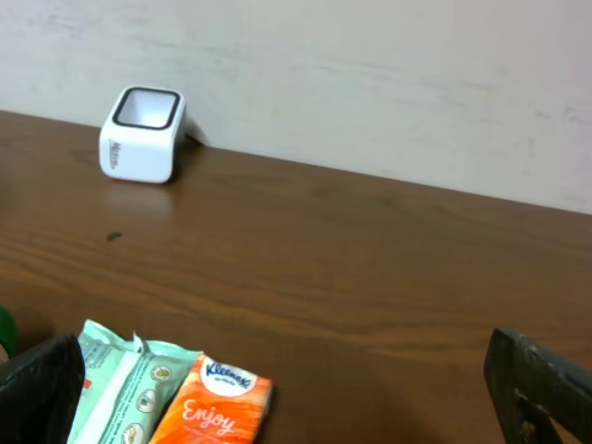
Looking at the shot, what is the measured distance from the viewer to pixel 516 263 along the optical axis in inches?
18.42

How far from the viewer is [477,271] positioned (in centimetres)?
44.0

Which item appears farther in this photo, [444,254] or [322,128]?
[322,128]

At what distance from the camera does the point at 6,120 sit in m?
0.590

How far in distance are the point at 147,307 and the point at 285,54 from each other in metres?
0.390

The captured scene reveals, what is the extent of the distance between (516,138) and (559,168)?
8.2 centimetres

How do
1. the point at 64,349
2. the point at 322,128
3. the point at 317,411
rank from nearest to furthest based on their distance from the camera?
the point at 64,349
the point at 317,411
the point at 322,128

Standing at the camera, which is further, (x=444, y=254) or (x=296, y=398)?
(x=444, y=254)

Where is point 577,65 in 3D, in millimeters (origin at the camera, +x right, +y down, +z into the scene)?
(360, -200, 524)

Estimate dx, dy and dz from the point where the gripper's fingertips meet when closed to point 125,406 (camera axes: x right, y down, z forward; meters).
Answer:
(-0.090, 0.068, 0.122)

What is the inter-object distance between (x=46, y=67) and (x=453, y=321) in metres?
0.649

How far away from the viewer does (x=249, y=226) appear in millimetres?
446

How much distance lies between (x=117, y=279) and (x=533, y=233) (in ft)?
1.668

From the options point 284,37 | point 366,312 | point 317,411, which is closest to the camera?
point 317,411

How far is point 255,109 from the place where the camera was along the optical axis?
587 millimetres

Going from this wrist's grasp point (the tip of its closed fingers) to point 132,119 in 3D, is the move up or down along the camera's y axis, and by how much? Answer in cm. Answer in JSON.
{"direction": "up", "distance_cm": 16.2}

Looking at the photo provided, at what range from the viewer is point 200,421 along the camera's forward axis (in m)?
0.215

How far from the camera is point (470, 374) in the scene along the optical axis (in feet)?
1.039

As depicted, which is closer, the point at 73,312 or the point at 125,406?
the point at 125,406

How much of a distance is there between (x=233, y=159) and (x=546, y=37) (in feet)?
1.436

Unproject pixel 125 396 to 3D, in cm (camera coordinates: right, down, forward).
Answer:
(-9.7, 9.9, 22.1)

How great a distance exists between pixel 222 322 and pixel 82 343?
10.4 centimetres

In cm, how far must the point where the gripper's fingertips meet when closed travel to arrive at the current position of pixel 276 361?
21.2

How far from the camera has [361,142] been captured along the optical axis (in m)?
0.597

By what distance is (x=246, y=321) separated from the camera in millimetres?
325

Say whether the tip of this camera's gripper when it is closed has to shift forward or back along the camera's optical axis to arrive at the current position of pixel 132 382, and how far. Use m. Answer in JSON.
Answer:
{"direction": "forward", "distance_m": 0.133}

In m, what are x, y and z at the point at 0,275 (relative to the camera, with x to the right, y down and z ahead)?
(-0.247, 0.045, 0.321)
